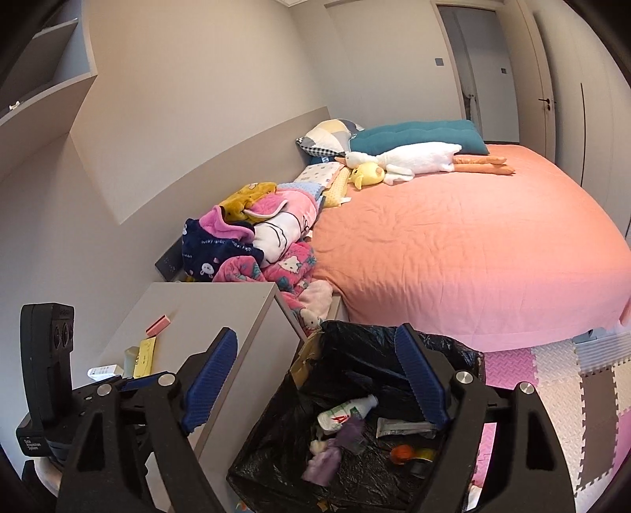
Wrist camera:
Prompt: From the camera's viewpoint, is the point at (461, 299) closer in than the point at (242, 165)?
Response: yes

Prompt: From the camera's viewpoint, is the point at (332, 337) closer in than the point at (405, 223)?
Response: yes

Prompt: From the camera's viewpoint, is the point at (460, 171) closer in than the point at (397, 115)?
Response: yes

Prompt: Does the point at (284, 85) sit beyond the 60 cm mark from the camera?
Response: yes

